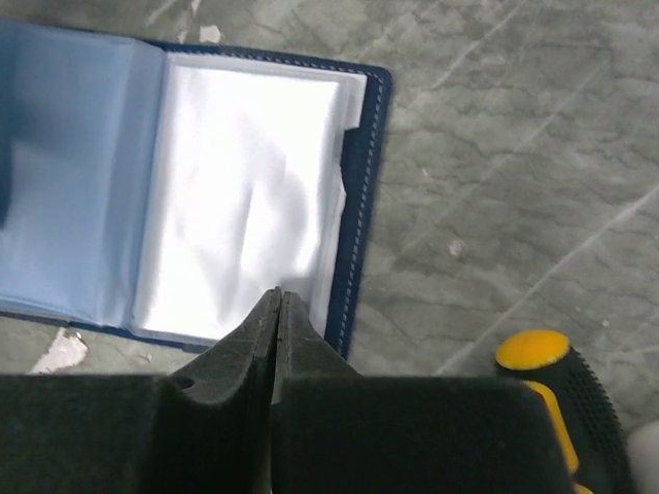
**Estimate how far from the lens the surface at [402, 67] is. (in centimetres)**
Roughly 15.0 centimetres from the viewpoint.

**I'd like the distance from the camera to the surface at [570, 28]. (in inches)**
I'd estimate 5.9 inches.

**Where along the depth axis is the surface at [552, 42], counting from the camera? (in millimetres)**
I'd say 149 millimetres.

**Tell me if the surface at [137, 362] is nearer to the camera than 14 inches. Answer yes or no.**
yes

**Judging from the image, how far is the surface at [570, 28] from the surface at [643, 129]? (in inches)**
Roughly 1.6 inches.

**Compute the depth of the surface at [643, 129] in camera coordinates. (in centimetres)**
Approximately 15.1 centimetres.

